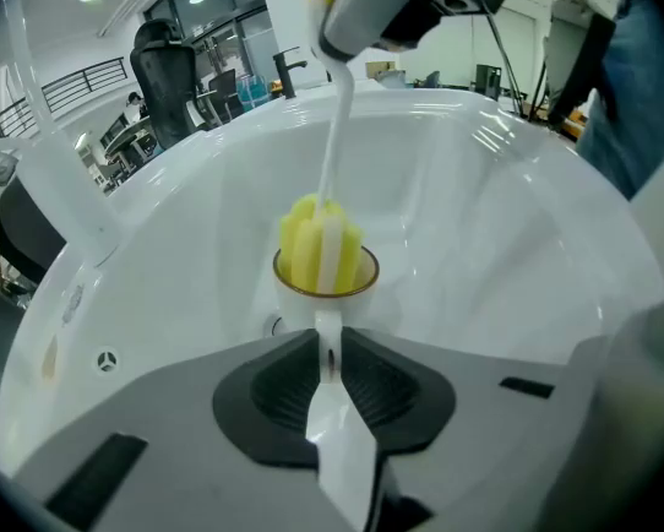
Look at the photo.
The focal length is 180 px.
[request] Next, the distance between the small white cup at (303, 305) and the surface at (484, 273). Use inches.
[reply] 5.7
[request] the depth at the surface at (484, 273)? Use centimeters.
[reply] 12.7
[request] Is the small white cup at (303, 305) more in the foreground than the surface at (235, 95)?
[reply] Yes
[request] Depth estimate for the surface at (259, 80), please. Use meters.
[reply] 2.177
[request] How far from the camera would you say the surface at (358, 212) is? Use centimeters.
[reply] 25.6
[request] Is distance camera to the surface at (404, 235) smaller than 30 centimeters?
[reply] Yes
